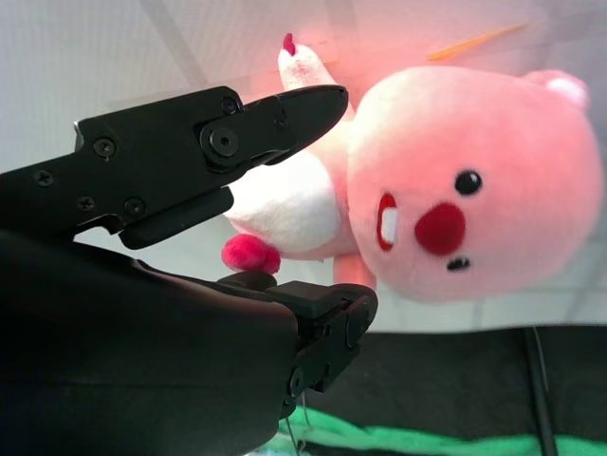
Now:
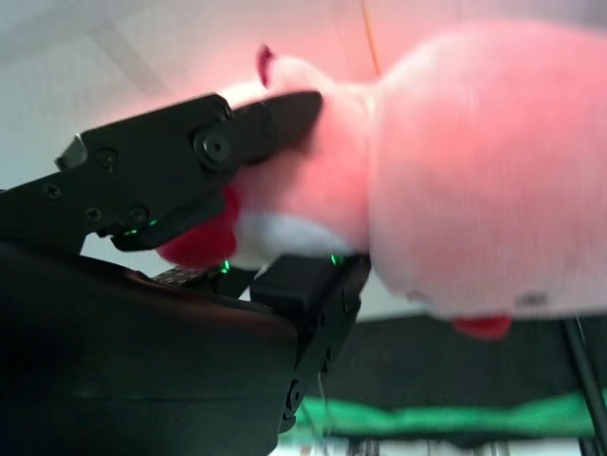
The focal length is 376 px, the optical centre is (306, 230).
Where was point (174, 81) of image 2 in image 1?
hidden
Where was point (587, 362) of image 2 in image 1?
[545, 409]
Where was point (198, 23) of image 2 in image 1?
hidden
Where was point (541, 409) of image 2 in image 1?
[498, 446]
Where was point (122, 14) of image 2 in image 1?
hidden
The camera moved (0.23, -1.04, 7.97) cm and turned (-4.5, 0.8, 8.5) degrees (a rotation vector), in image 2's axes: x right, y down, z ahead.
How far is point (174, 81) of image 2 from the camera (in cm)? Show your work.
Match in image 1: hidden, so can't triangulate
Estimated depth ≈ 15.4 cm
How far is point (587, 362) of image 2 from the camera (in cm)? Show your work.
Match in image 1: (545, 409)
Lens distortion: small
Without the rotation = (545, 409) rotated by (4.5, -0.8, -8.5) degrees = (552, 338)
Parallax in x = 552 - 587 = -35 px
Pixels from centre = 552 - 306 = 246 px
Depth = (focal length · move right - pixels from centre · move ahead) / parallax = (376 · 0.23 - 246 · 7.97) / (-35) = (86.48 - 1960.62) / (-35) = -1874.14 / (-35) = 53.5 cm
